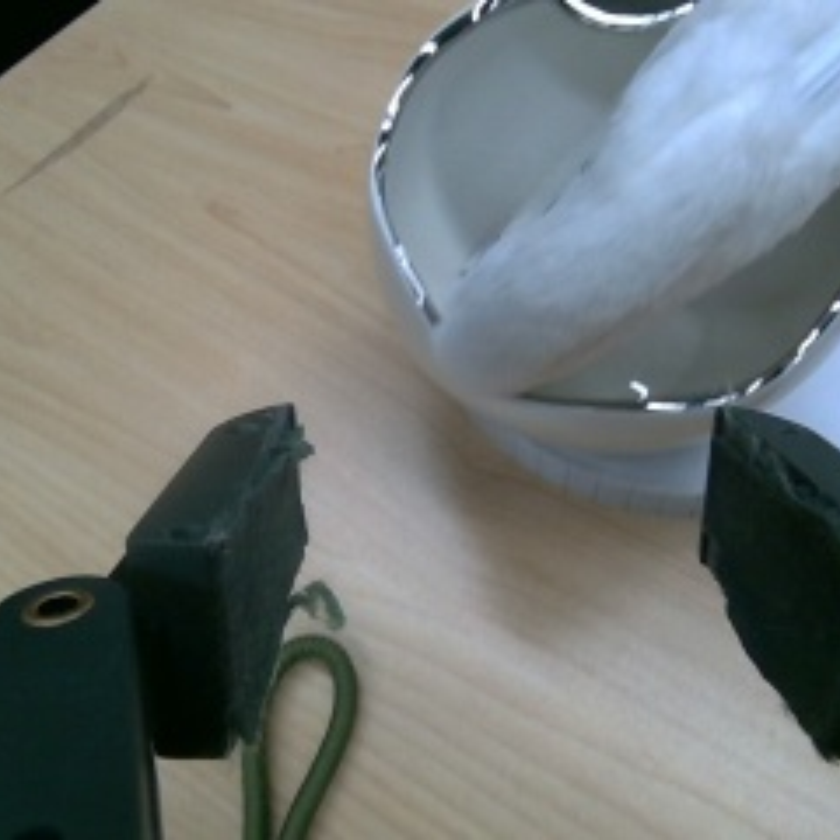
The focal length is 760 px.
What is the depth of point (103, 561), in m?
0.248
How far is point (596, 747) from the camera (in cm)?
20.8
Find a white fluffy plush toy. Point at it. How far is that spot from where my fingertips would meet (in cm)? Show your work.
Where the fingertips would meet: at (502, 477), depth ≈ 11.2 cm
White fluffy plush toy: at (771, 78), depth ≈ 12.9 cm
Ahead = object depth − fingertip depth = 12.9 − 11.2 = 1.7 cm
Right of the fingertips ≈ 4.8 cm
Down from the fingertips ≈ -6.7 cm
Straight-line distance = √(ahead² + right² + down²) = √(1.7² + 4.8² + (-6.7)²) = 8.4 cm
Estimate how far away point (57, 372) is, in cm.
28.8
